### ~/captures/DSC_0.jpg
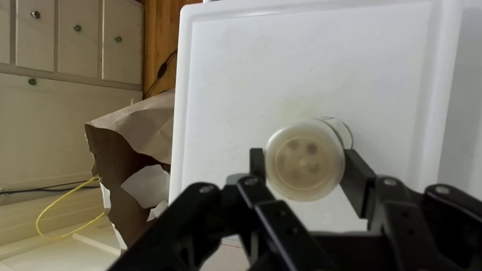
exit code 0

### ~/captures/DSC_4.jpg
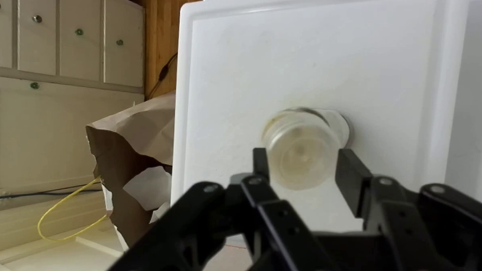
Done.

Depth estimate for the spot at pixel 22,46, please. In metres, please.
about 1.26m
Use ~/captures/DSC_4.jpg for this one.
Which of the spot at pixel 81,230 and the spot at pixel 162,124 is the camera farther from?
the spot at pixel 81,230
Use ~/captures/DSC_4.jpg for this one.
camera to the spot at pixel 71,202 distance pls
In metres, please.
about 1.41m
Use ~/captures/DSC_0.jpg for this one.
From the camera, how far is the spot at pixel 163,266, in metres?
about 0.08m
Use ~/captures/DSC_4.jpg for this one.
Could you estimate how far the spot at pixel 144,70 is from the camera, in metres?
about 1.82m
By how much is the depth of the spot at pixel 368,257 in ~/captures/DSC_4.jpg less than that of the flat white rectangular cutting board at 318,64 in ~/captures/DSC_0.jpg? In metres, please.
0.19m
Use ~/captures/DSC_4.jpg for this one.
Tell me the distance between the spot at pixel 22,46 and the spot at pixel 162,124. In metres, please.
about 1.06m
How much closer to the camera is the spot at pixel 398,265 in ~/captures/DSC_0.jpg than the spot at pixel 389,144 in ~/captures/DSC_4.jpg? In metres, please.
0.17m
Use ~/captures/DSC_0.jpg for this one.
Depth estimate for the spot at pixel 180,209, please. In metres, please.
about 0.11m
